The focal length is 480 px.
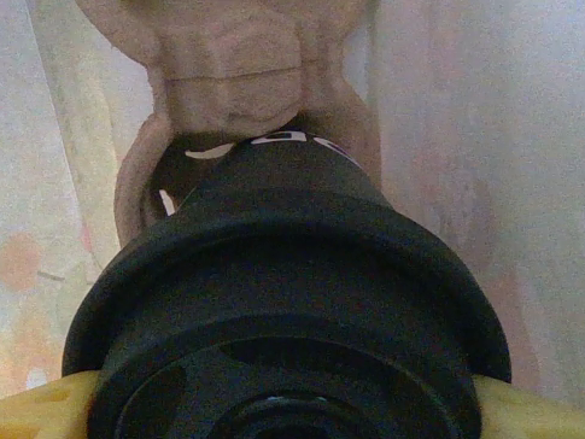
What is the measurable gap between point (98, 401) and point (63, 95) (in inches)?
6.15

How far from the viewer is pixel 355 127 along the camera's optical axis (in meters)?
0.18

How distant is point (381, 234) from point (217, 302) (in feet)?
0.09

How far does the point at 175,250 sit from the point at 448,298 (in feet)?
0.16

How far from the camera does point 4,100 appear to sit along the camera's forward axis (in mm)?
192

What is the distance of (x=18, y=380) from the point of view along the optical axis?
0.796 feet

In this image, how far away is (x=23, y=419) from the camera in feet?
0.23

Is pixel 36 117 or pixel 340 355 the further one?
pixel 36 117

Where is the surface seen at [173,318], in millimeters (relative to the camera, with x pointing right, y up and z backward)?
(-18, -15, -70)

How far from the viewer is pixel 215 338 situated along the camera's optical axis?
0.07 meters

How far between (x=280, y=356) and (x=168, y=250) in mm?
25

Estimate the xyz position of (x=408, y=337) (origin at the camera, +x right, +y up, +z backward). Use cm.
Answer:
(1.7, -1.7, -6.9)

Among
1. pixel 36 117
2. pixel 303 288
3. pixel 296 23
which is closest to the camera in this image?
pixel 303 288

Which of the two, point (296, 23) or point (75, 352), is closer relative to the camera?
point (75, 352)

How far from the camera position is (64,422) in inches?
2.80

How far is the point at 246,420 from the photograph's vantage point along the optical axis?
0.242 feet

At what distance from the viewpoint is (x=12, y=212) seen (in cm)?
21.1

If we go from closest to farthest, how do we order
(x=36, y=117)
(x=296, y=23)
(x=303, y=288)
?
(x=303, y=288)
(x=296, y=23)
(x=36, y=117)

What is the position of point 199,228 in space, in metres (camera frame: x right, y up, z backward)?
(-0.015, -0.001, -0.076)

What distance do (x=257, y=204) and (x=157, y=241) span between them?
0.057ft

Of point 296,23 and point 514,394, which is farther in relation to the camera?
point 296,23

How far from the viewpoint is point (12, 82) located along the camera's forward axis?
0.19 m

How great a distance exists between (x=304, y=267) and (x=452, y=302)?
0.096 feet
